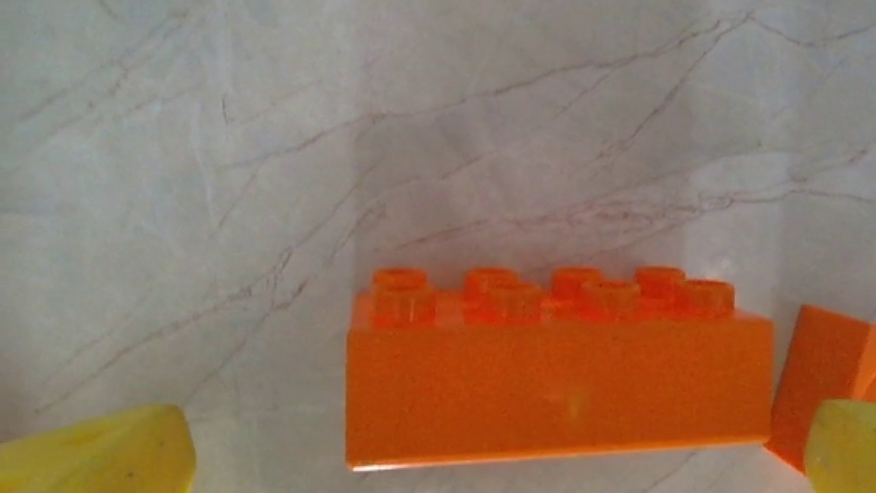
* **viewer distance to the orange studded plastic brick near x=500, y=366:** 3.4 in
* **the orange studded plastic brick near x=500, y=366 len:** 2.4 in
